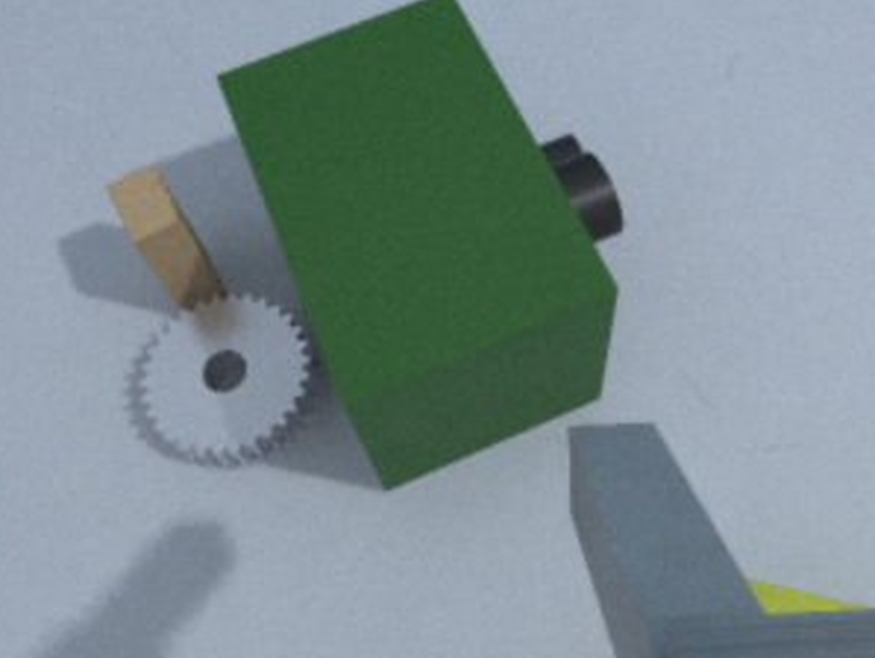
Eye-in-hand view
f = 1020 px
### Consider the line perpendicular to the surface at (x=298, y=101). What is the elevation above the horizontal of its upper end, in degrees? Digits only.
90

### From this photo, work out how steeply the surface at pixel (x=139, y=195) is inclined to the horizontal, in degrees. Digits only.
0

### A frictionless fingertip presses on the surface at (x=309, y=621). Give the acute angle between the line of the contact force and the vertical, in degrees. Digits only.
0

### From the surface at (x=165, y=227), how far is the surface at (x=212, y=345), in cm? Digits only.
4.8

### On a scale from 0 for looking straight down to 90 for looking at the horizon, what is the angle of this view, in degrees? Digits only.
24

